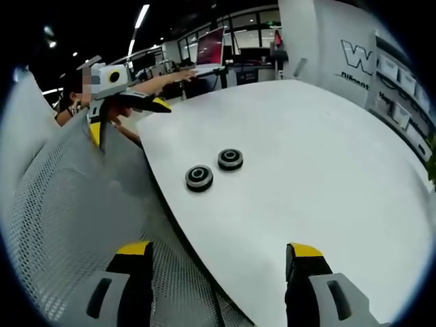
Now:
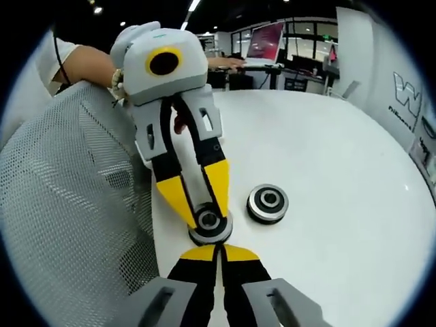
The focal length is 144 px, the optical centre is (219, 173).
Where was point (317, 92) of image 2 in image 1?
[268, 78]
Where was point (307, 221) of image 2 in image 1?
[260, 164]
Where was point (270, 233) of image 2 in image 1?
[237, 175]
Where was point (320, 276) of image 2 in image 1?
[282, 192]
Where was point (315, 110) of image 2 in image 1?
[261, 96]
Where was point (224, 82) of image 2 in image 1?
[181, 89]
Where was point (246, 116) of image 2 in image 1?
[205, 115]
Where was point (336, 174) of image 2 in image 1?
[279, 134]
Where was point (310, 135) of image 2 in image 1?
[256, 115]
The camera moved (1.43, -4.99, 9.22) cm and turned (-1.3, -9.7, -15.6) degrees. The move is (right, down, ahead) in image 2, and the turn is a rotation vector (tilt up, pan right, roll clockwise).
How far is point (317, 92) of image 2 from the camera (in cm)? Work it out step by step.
Same point in image 1: (268, 78)
Lens distortion: too large to triangulate
Estimated depth ≈ 158.7 cm
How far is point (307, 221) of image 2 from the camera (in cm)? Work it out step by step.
Same point in image 1: (260, 164)
Lens distortion: too large to triangulate
Estimated depth ≈ 13.3 cm
